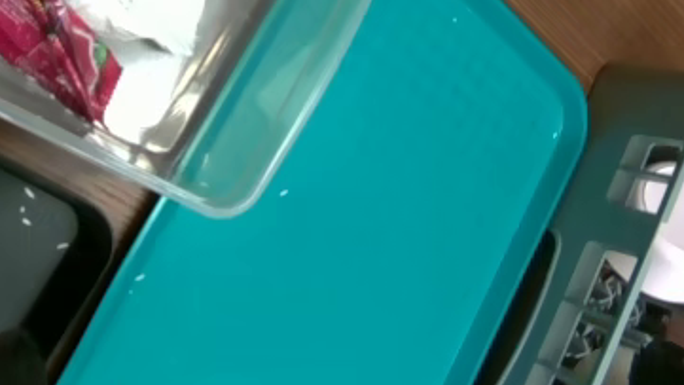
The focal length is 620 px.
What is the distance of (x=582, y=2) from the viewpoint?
524 millimetres

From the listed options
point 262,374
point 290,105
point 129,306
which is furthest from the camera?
point 262,374

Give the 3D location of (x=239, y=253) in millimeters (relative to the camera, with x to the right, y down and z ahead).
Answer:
(-64, 37, 389)

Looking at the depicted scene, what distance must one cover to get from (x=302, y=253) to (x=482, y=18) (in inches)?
8.68

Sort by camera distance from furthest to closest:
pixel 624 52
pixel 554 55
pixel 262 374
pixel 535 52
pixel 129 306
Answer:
pixel 624 52 > pixel 554 55 > pixel 535 52 > pixel 262 374 > pixel 129 306

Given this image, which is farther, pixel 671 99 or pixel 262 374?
pixel 671 99

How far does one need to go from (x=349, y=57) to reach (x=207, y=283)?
17.0cm

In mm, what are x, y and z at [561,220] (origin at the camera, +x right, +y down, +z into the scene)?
(185, 23, 521)

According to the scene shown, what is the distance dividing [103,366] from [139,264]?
0.062m

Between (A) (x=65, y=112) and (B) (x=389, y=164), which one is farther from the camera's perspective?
(B) (x=389, y=164)

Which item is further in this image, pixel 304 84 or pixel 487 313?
pixel 487 313

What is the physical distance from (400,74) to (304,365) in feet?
0.692

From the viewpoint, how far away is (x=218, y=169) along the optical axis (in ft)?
1.049

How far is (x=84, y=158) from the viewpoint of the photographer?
0.329 m

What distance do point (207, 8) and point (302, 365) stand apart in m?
0.243

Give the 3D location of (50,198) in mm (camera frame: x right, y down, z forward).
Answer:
(-154, 3, 324)

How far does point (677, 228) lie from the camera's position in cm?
48.6

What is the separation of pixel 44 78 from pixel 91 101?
0.025 metres

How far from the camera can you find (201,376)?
0.391 meters

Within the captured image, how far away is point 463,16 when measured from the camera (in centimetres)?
44.7

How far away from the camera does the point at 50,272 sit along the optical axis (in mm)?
332

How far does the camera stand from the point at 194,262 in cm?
37.4

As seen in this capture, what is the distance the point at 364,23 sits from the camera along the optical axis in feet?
1.327
